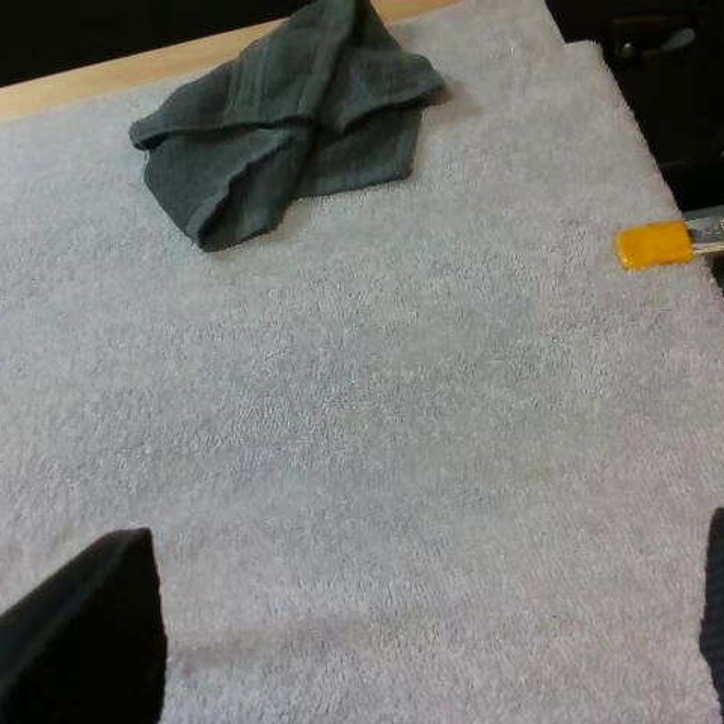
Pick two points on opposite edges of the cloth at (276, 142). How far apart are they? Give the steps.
True size: about 19.0 cm
Edges: (168, 214), (410, 54)
Apparent size = sqrt((410 - 168)^2 + (214 - 54)^2) = 290 px
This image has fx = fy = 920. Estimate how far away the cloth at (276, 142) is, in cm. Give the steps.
Distance from the camera = focal length * true size / apparent size = 920 * 19.0 / 290 = 60.3 cm
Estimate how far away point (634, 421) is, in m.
0.403
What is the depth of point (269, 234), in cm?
53.5
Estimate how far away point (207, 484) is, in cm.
42.3
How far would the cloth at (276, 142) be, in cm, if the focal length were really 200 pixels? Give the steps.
Distance from the camera = focal length * true size / apparent size = 200 * 19.0 / 290 = 13.1 cm
